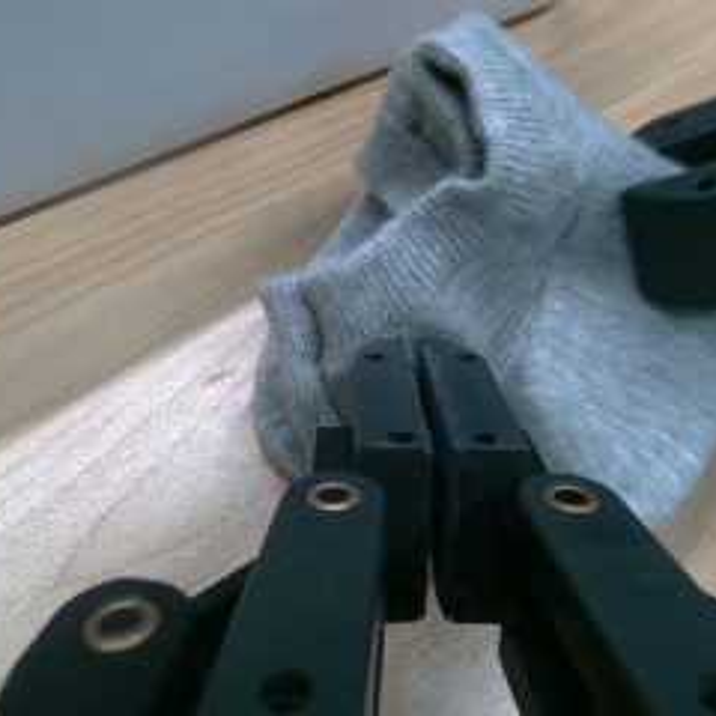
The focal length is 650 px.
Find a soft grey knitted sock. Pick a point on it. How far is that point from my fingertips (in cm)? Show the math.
Where the fingertips would meet: pixel (407, 401), depth ~ 11.4 cm
Soft grey knitted sock: pixel (472, 258), depth ~ 9.4 cm
Forward = object depth - fingertip depth = 9.4 - 11.4 = -2.0 cm
Right of the fingertips ~ 0.8 cm
Down from the fingertips ~ -2.2 cm
Straight-line distance = sqrt(forward**2 + right**2 + down**2) = sqrt((-2.0)**2 + 0.8**2 + (-2.2)**2) = 3.1 cm
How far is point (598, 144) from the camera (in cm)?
9.8
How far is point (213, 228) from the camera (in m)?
0.142
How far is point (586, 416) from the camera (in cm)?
9.4
